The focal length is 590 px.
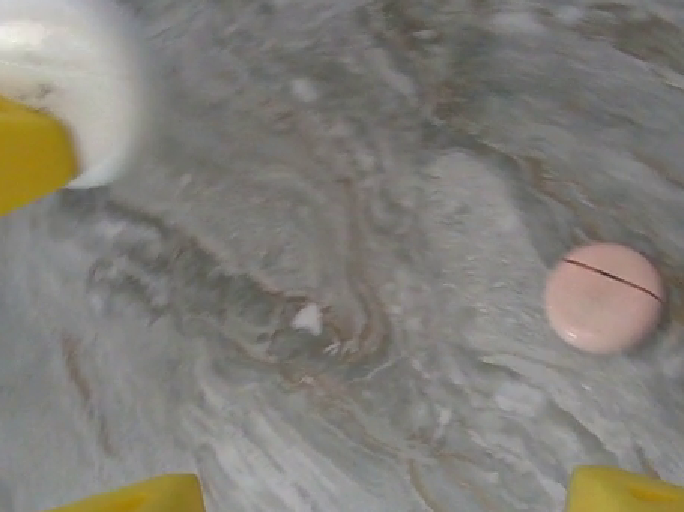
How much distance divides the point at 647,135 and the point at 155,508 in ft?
0.94

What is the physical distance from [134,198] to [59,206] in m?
0.10

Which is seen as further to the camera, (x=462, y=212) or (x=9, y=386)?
(x=9, y=386)

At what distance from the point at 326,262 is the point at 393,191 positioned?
0.191 feet

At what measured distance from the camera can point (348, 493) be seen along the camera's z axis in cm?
29.3

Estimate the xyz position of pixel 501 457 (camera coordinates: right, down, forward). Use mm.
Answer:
(73, 92, 261)

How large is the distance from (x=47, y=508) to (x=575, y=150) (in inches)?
15.89

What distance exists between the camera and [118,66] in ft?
0.46

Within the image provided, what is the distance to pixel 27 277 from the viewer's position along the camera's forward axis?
520 mm

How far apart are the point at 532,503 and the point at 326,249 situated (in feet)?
0.61

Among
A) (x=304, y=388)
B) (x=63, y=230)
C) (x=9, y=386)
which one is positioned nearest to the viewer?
(x=304, y=388)

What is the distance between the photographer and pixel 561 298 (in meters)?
0.26

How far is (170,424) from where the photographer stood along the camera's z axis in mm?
372

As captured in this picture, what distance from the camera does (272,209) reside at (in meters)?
0.40

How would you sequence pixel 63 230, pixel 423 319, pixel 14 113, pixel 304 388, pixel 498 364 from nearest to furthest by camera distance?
pixel 14 113, pixel 498 364, pixel 423 319, pixel 304 388, pixel 63 230

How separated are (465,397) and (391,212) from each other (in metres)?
0.12

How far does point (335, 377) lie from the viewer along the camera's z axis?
1.060 feet

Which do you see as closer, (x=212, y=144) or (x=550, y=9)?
(x=550, y=9)

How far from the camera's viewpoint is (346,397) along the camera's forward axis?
315 millimetres

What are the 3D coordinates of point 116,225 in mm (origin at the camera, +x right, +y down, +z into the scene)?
(-180, -24, 482)

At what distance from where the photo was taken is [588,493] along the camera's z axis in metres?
0.08

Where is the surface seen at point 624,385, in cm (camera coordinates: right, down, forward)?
(12.3, 5.6, 24.6)
